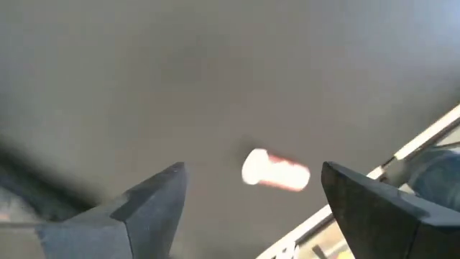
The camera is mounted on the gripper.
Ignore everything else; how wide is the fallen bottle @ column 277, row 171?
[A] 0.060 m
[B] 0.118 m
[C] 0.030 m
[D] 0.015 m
[C]
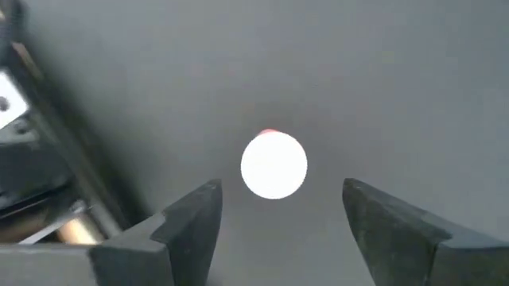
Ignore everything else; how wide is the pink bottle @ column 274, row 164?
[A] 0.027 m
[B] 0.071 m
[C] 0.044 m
[A]
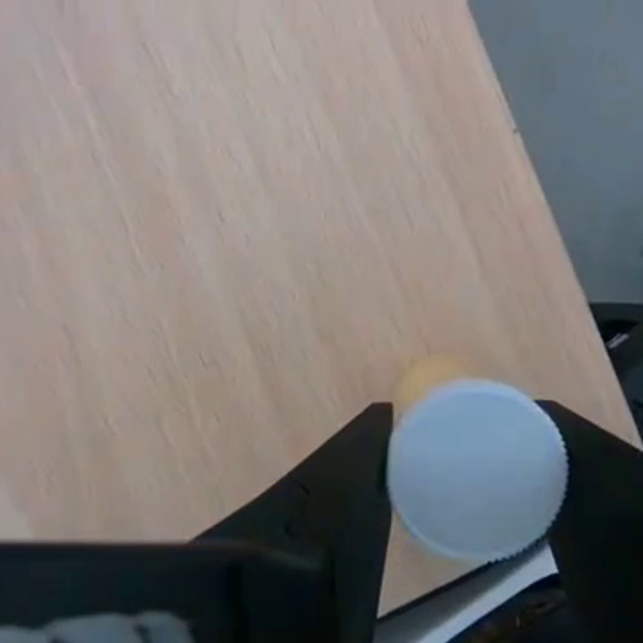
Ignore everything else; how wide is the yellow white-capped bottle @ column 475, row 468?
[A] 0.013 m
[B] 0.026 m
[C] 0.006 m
[B]
